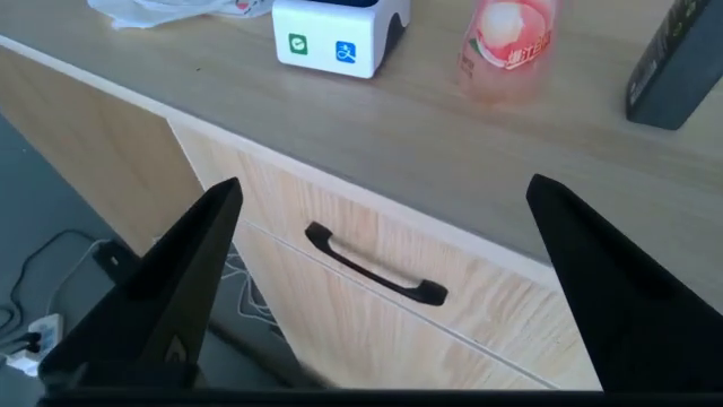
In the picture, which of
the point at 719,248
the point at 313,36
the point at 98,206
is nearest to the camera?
the point at 719,248

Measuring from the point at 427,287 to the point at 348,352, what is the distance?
414 millimetres

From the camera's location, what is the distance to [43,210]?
150.6cm

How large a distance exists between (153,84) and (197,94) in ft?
0.161

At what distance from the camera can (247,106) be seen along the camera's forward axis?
0.975 feet

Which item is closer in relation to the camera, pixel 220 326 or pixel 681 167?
pixel 681 167

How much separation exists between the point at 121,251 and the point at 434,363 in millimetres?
1382

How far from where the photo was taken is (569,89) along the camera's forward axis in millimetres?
281

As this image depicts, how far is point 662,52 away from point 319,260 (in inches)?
11.86

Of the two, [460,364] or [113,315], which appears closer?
[113,315]

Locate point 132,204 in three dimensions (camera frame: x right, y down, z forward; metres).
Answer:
(-0.747, 0.004, 1.207)

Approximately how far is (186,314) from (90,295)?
5.020ft

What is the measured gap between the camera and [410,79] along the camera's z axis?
0.305 m

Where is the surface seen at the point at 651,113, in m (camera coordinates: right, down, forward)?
(0.197, -0.060, 0.246)

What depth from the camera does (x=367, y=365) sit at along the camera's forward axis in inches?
24.09

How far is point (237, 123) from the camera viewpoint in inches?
11.21

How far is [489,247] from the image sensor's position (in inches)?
8.24

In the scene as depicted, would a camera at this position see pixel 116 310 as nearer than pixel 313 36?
Yes

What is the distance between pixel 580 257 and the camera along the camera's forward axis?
0.096 meters

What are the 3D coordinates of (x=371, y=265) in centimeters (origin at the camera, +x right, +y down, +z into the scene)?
(0.9, 5.0, 29.9)

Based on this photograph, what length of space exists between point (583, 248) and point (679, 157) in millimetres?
209

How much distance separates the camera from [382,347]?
466mm

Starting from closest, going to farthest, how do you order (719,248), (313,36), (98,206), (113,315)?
1. (113,315)
2. (719,248)
3. (313,36)
4. (98,206)
